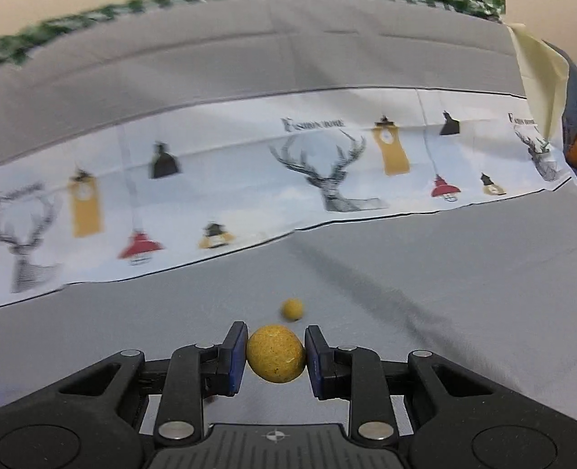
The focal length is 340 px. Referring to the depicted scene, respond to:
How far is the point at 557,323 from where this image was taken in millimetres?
317

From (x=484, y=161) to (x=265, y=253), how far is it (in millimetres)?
561

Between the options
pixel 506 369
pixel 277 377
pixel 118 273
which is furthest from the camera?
pixel 118 273

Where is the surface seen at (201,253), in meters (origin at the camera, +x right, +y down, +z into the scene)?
(-0.137, 0.030, 0.523)

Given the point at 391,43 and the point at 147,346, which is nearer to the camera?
the point at 147,346

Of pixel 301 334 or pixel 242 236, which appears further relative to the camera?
pixel 242 236

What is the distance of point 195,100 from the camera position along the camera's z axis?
56.2cm

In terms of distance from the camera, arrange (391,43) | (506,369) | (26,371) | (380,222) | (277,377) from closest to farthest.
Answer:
(277,377), (506,369), (26,371), (380,222), (391,43)

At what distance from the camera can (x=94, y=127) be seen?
52.8 centimetres

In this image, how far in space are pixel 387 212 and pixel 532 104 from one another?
2.048ft

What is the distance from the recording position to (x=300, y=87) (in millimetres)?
602

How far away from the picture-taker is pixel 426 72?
2.126ft

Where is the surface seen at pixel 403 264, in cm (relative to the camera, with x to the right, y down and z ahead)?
(16.0, 4.0, 45.3)

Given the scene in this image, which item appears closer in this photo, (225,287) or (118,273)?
(225,287)

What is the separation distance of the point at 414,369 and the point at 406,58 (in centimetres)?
72.9

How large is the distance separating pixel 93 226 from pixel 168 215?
0.471ft

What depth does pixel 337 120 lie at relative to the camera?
2.057 ft

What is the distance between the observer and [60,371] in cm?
31.5

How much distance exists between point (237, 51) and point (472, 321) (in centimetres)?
58.0

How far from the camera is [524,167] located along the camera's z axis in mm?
692

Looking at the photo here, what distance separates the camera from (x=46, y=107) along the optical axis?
49.3 cm

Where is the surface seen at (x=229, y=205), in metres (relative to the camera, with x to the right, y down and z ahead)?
(-0.105, -0.052, 0.597)

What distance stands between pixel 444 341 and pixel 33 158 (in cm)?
73.0
